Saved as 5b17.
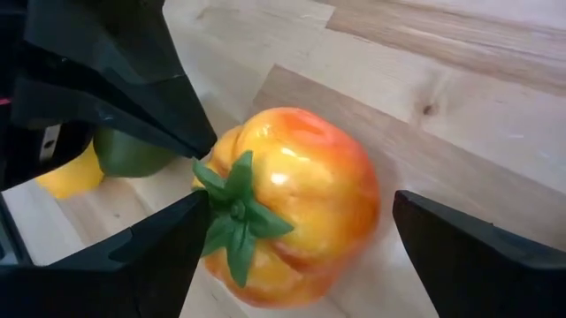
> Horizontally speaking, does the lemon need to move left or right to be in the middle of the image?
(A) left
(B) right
(B)
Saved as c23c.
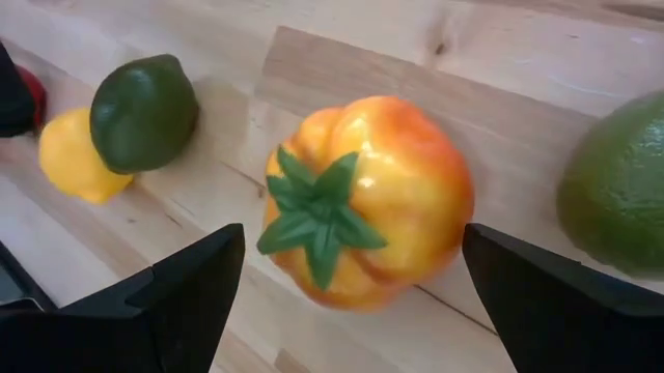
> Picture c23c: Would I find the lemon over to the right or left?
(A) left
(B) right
(A)
